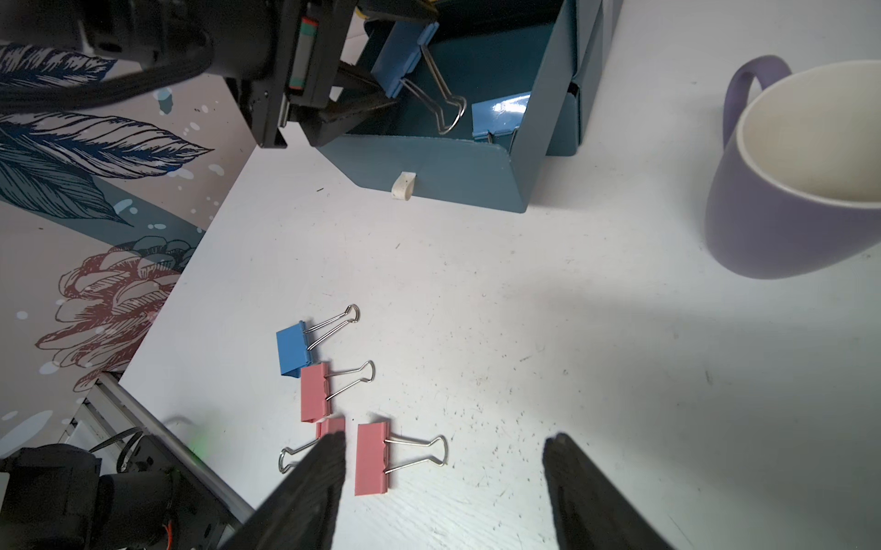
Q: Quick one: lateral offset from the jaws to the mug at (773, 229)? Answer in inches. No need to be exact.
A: 7 to the right
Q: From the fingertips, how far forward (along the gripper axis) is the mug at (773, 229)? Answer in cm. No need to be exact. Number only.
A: 10
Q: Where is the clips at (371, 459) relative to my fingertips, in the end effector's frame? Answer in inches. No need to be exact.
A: 2 to the left; 7 down; 4 forward
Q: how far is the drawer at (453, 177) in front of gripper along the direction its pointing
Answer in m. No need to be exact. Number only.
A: 0.17
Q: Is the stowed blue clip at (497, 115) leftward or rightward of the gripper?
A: right
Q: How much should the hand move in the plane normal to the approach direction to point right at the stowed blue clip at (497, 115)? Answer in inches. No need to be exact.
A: 2 to the right; 3 up
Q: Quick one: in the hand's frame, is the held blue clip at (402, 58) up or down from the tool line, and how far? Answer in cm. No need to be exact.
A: 11 up
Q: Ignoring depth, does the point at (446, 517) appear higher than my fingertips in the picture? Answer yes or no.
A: No
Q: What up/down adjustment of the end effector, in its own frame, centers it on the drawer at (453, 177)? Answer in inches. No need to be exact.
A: 2 up
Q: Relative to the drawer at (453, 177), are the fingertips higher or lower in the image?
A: Lower
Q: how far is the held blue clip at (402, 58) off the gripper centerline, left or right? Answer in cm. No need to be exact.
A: 3 to the left
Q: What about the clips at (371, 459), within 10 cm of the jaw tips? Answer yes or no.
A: No
